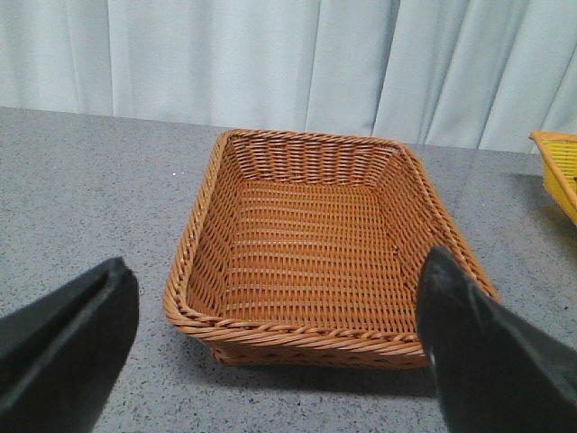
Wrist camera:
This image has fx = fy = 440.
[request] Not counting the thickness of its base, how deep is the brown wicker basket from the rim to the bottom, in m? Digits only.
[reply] 0.056
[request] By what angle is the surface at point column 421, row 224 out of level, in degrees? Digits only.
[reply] 62
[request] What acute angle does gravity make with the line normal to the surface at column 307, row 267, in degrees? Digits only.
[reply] 1
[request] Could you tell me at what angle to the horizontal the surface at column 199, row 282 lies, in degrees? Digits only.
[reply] 70
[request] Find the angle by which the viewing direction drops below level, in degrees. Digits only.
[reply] 33
